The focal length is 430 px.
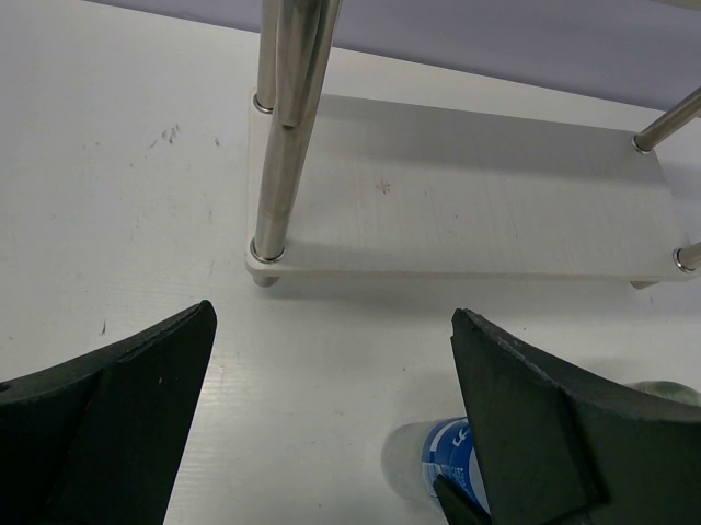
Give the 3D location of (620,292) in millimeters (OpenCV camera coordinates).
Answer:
(333, 33, 521)

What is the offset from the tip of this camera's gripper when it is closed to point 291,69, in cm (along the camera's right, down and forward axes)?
(-1.8, -10.0, 2.9)

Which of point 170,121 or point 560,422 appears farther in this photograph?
point 170,121

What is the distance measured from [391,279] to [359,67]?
289mm

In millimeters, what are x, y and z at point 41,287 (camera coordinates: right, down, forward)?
(-270, 19, 372)

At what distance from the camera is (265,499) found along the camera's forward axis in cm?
35.3

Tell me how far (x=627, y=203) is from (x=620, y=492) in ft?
1.72

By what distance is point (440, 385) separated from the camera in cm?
42.4

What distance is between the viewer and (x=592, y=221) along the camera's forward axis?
0.47 meters

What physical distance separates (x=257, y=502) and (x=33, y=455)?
1.090 ft

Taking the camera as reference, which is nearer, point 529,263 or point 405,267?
point 405,267

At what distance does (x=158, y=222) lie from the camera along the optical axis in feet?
1.37

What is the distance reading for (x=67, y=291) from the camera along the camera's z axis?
1.234 ft

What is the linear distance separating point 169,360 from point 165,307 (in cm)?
30.4

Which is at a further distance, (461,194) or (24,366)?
(461,194)

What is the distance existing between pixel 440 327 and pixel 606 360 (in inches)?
7.98

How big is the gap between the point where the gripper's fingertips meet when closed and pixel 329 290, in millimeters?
285

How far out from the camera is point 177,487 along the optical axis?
0.34m

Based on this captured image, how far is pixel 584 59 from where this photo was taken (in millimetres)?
573

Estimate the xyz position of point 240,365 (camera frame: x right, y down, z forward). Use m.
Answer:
(-0.098, 0.091, 0.387)

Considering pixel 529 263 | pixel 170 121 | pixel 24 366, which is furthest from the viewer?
pixel 170 121

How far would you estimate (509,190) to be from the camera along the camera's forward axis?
45.4 cm

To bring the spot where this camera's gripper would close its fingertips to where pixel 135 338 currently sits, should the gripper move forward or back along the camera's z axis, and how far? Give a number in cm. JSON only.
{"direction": "back", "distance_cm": 4.1}

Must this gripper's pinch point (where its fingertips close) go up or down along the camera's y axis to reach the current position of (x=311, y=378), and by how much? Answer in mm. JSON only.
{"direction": "down", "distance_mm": 88}

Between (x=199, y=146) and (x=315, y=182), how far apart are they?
15.1 cm

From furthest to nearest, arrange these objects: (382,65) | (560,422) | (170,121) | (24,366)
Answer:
1. (382,65)
2. (170,121)
3. (24,366)
4. (560,422)

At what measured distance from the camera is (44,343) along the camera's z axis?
0.36 m
